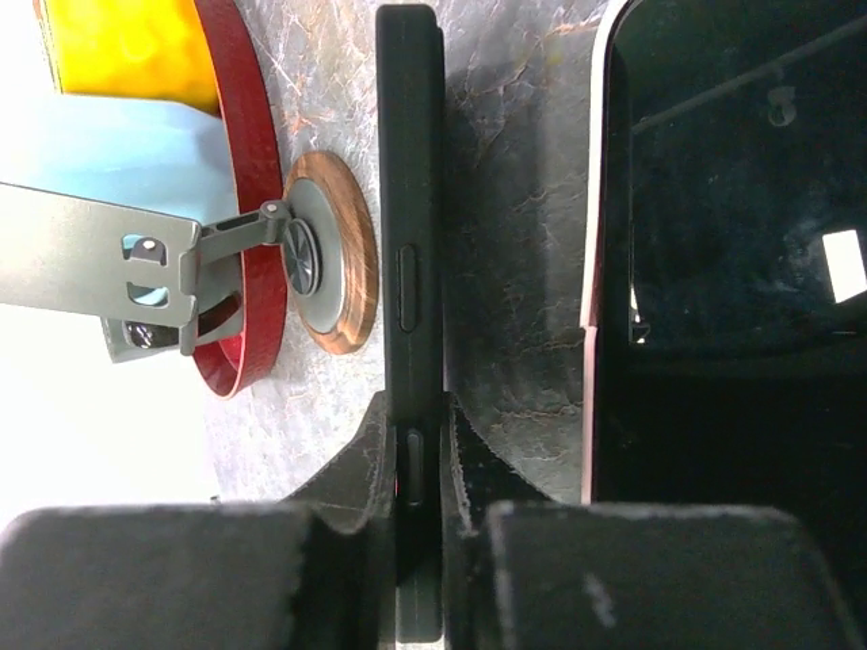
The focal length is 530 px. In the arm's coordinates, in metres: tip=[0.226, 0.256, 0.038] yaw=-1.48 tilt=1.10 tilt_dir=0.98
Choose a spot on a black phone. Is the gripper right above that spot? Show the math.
Black phone: pixel (411, 271)
Going straight down, the gripper lands at: (497, 380)
Gap right in the image: about 0.027 m, after correcting for the viewing angle (in raw pixels, the point is left of the landing spot)
Gap up in the image: about 0.042 m
Image right, in the arm's axes = (cos(yaw), sin(yaw)) = (cos(-1.48), sin(-1.48)) = (0.091, -0.996)
Image up, in the arm's axes = (-sin(yaw), cos(yaw)) = (0.996, 0.091)
Move = gap right * image right + gap up * image up = 0.027 * (0.091, -0.996) + 0.042 * (0.996, 0.091) = (0.044, -0.023) m
Target = tip + move = (0.226, 0.256) + (0.044, -0.023) = (0.270, 0.233) m
Distance to move = sqrt(0.044^2 + (-0.023)^2) = 0.050 m
Lined up (within 0.02 m)? 0.050 >= 0.02, so no
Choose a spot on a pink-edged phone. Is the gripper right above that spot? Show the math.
Pink-edged phone: pixel (732, 271)
Going straight down, the gripper lands at: (497, 380)
Gap right in the image: about 0.070 m
Gap up in the image: about 0.044 m
Image right, in the arm's axes = (cos(yaw), sin(yaw)) = (cos(-1.48), sin(-1.48)) = (0.091, -0.996)
Image up, in the arm's axes = (-sin(yaw), cos(yaw)) = (0.996, 0.091)
Move = gap right * image right + gap up * image up = 0.070 * (0.091, -0.996) + 0.044 * (0.996, 0.091) = (0.050, -0.066) m
Target = tip + move = (0.226, 0.256) + (0.050, -0.066) = (0.276, 0.190) m
Distance to move = sqrt(0.050^2 + (-0.066)^2) = 0.083 m
Lined up (within 0.02 m)? 0.083 >= 0.02, so no
